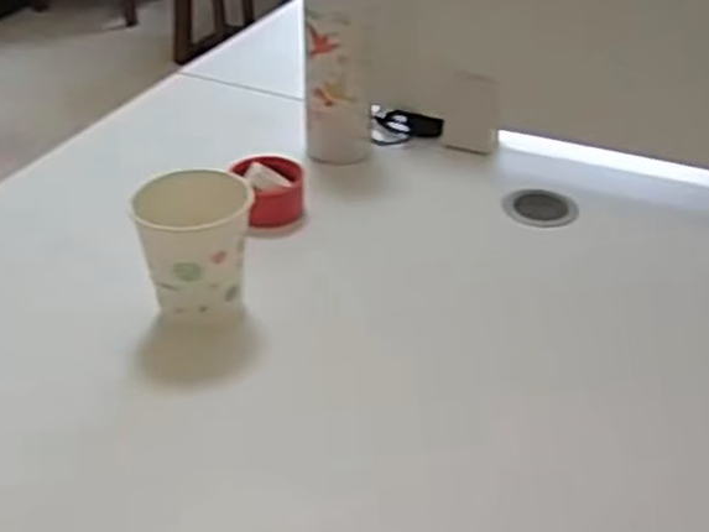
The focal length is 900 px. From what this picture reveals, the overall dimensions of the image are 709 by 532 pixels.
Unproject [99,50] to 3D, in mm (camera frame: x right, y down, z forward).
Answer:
(-777, -659, 2774)

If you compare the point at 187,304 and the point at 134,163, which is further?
the point at 134,163

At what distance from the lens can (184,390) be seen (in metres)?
0.580

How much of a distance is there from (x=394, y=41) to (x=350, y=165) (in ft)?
0.385

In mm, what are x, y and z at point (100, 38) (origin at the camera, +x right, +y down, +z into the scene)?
(-772, -692, 2770)

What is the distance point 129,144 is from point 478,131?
30.7 cm

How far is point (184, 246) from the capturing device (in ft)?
1.777

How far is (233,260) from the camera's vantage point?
554 millimetres

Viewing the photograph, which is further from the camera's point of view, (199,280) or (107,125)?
(107,125)

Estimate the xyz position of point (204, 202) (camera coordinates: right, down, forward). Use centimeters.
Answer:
(-9.1, -3.9, 55.1)

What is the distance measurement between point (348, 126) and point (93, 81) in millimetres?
2212

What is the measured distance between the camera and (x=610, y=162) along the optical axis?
0.765 meters

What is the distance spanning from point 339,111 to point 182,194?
0.763 feet

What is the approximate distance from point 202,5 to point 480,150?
2240 mm

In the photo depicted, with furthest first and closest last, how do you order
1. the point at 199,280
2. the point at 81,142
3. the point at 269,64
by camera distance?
the point at 269,64 → the point at 81,142 → the point at 199,280

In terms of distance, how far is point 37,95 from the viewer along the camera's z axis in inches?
105.74

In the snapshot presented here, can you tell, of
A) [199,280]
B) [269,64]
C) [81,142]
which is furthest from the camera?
[269,64]

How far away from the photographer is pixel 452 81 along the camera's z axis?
2.561ft

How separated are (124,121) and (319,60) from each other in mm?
193

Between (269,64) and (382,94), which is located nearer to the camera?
(382,94)

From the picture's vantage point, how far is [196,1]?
2823mm

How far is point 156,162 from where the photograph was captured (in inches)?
32.09

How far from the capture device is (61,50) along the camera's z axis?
2.707m
